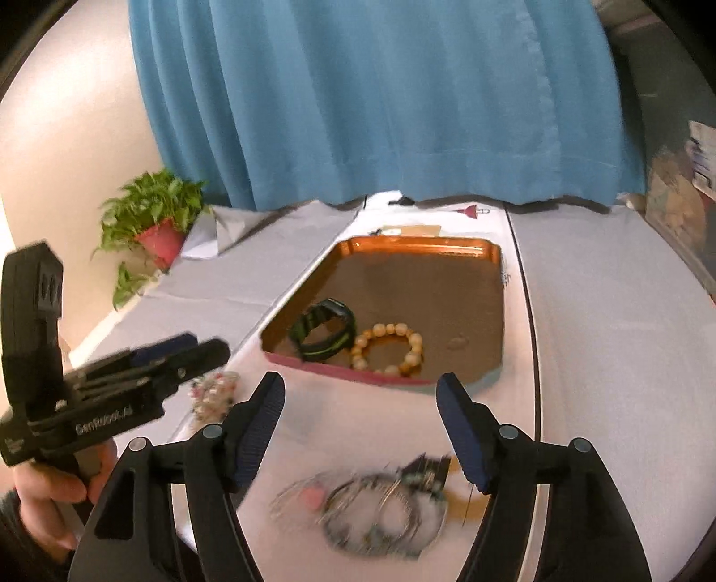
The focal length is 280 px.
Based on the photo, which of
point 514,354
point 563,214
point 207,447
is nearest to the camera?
point 207,447

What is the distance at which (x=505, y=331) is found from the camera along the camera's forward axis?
0.240 meters

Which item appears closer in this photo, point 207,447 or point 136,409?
point 207,447

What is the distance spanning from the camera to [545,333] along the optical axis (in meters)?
0.223

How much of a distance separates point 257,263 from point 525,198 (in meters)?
0.527

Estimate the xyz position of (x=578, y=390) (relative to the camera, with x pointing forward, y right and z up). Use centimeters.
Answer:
(16.5, 18.1, -7.2)

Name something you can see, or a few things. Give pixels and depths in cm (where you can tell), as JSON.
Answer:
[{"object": "black watch", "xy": [324, 331]}, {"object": "white runner", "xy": [358, 430], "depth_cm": 20.0}, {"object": "bead bracelet", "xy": [389, 349]}, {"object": "potted plant", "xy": [151, 224]}]

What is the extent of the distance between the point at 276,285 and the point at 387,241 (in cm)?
19.0

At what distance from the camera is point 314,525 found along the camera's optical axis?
0.141 m

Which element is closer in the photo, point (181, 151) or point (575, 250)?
point (575, 250)

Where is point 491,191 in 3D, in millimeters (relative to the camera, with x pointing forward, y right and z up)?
(451, 252, 212)

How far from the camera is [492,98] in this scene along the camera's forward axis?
332 mm

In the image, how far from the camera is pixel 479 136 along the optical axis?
39.9 cm

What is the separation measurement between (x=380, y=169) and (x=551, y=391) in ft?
1.866

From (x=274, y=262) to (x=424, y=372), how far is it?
0.369 meters

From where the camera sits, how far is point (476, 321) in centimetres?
26.3

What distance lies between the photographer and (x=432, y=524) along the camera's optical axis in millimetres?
128

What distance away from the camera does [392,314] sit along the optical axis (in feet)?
1.003
